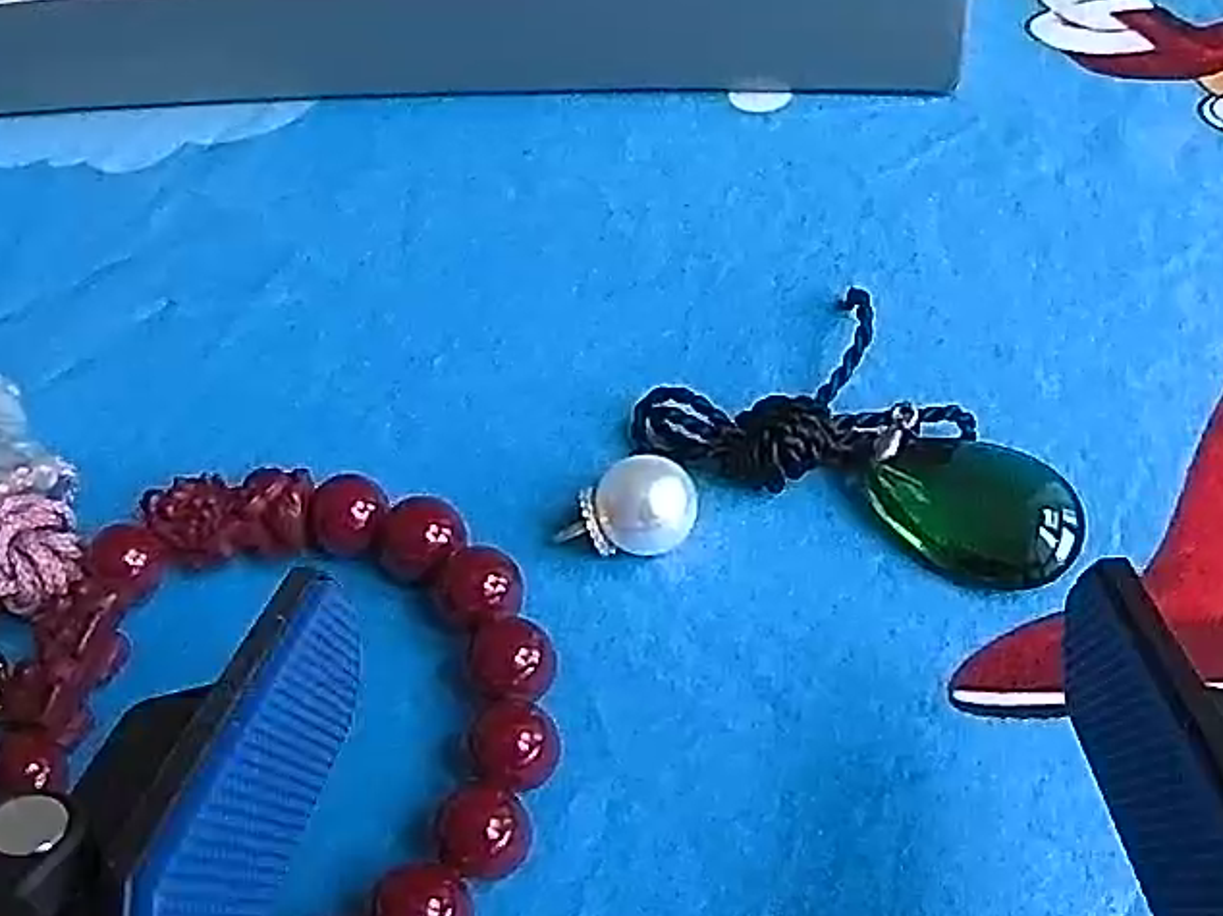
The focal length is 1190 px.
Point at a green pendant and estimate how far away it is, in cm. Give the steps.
Position in the image: (990, 515)
Opposite edges: (865, 474), (1081, 546)
Apparent span = sqrt((1081 - 865)**2 + (546 - 474)**2) = 228 px
True span ~ 3.2 cm
Depth = focal length * true span / apparent span = 1190 * 3.2 / 228 = 16.7 cm
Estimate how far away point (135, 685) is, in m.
0.145
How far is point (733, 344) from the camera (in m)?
0.192
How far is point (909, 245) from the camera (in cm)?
20.8
